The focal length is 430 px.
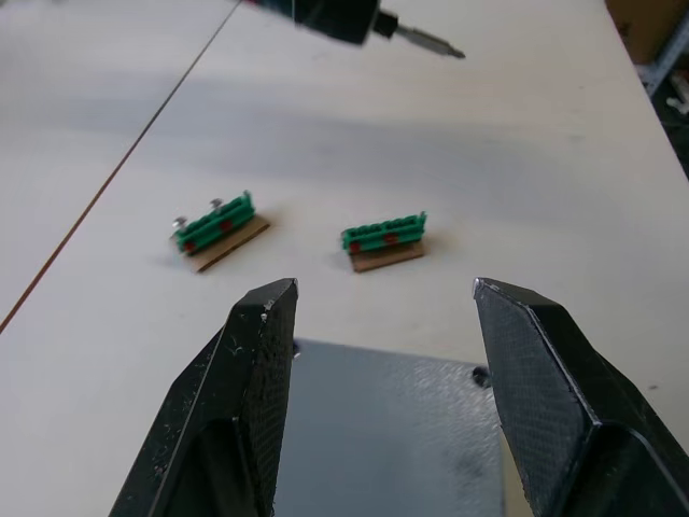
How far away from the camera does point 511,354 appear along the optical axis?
79mm

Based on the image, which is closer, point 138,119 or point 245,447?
point 245,447

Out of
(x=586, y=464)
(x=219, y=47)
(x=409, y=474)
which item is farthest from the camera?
(x=219, y=47)

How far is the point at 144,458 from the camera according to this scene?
2.20 inches

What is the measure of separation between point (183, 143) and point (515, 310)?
280mm

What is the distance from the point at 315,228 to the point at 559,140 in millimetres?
202

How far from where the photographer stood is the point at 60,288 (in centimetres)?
22.4

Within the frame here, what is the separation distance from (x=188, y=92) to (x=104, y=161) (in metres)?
0.093

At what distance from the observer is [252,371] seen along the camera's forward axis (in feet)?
0.207

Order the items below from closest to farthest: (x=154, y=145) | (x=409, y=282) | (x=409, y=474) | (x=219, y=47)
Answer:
(x=409, y=474) < (x=409, y=282) < (x=154, y=145) < (x=219, y=47)

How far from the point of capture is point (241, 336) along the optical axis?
0.226 feet

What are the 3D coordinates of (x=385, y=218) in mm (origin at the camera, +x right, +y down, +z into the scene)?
(25, -25, 262)

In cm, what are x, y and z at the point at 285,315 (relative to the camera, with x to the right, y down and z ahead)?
(-1.2, 1.1, 8.6)

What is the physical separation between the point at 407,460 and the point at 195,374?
8.1 centimetres

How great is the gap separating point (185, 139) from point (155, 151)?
22 mm

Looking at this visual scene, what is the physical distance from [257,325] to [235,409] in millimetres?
16

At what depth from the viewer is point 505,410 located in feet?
0.270

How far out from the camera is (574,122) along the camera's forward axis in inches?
13.08

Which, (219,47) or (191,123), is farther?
(219,47)

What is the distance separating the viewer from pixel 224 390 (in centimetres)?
6.1

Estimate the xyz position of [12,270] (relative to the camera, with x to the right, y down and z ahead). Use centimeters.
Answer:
(-18.2, 0.7, 22.9)

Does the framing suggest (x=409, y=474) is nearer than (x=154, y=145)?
Yes

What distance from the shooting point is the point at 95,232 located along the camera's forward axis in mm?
247
